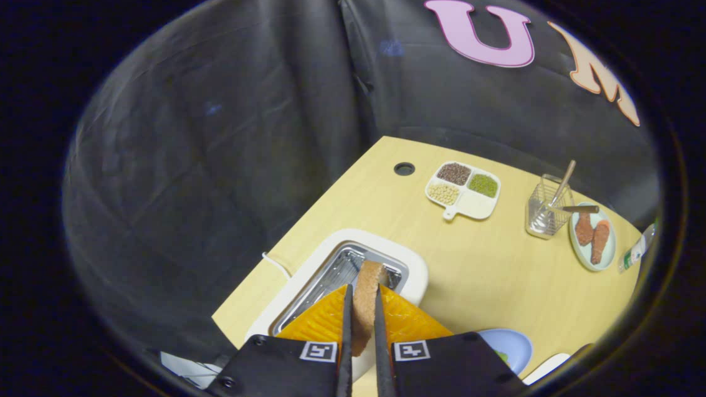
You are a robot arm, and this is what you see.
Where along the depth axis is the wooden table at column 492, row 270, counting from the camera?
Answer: ~26.6 cm
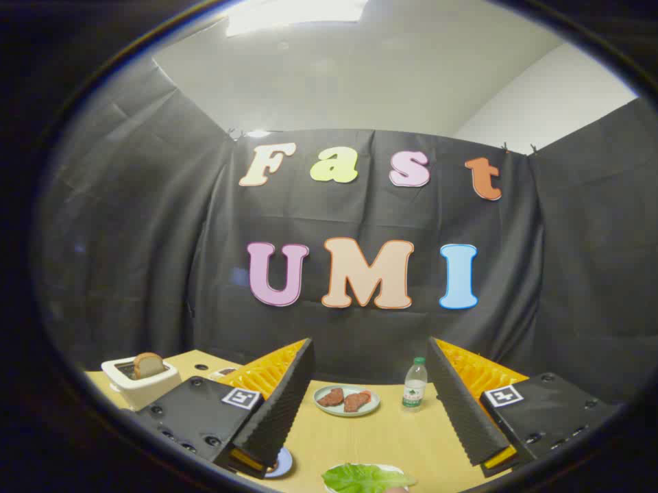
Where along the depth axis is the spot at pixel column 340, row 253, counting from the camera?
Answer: ~88.4 cm
